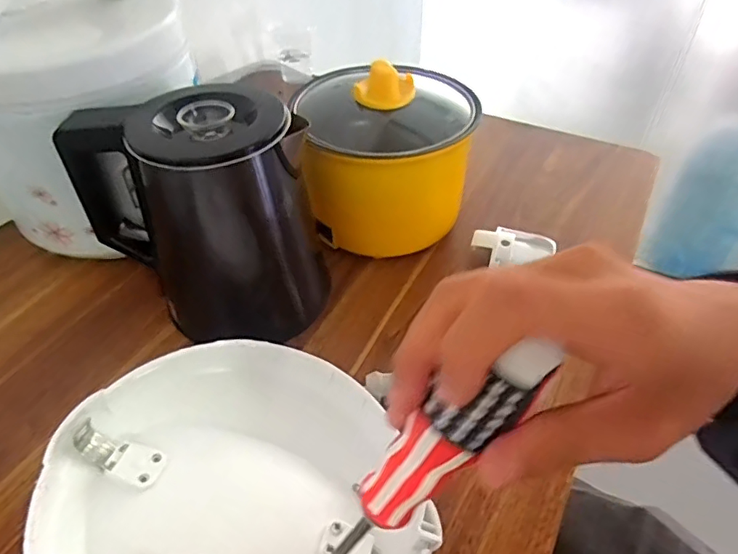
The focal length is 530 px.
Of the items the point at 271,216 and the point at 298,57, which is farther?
the point at 298,57

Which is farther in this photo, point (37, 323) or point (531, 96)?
point (531, 96)

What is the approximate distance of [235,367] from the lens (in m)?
0.361

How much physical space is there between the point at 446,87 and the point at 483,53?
1.168m

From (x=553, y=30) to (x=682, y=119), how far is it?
385mm

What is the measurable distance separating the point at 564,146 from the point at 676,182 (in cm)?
88.2

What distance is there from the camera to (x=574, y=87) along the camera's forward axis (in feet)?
4.924

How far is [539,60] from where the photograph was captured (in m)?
1.456

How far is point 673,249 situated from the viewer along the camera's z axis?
1.440 meters

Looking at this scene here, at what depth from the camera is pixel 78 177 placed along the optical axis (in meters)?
0.404

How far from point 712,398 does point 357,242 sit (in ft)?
1.170

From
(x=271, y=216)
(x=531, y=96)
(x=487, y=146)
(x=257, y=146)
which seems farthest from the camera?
(x=531, y=96)

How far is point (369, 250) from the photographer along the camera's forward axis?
0.513m

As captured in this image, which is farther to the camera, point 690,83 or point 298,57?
point 690,83

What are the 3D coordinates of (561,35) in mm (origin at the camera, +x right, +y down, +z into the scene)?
(492, -614, 1342)

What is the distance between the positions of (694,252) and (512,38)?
2.494 ft

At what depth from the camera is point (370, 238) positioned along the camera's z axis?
504 mm

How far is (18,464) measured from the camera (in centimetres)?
37.4

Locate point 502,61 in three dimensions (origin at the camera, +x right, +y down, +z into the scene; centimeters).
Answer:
(38.9, -62.8, 153.6)

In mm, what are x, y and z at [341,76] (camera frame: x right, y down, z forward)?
(-27, -195, 513)

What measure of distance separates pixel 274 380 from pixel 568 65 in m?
1.383

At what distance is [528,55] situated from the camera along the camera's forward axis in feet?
4.800

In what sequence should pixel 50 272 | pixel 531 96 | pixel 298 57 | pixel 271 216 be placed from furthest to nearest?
1. pixel 531 96
2. pixel 298 57
3. pixel 50 272
4. pixel 271 216
